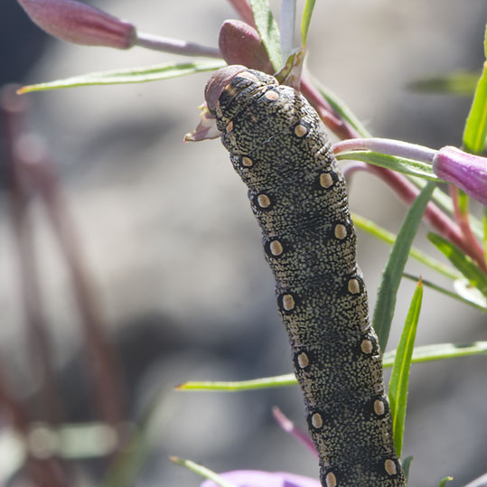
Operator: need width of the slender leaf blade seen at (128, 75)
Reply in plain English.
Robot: Side to side, the width of the slender leaf blade seen at (128, 75) is about 0.2 centimetres.
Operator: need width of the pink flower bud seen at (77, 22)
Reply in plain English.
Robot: Side to side, the width of the pink flower bud seen at (77, 22) is about 0.5 centimetres.
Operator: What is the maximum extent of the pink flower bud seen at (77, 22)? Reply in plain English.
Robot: Lengthwise, the pink flower bud seen at (77, 22) comes in at around 1.4 centimetres.
